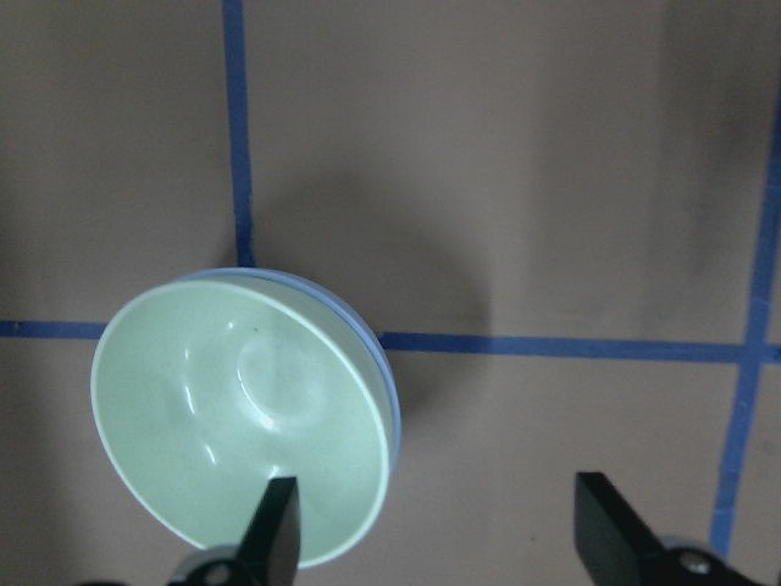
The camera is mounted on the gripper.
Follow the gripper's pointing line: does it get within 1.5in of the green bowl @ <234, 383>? nope
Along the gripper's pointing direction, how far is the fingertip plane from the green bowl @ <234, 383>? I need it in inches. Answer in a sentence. Looking down the gripper's axis, the fingertips are behind the green bowl @ <234, 383> by 5.3in.
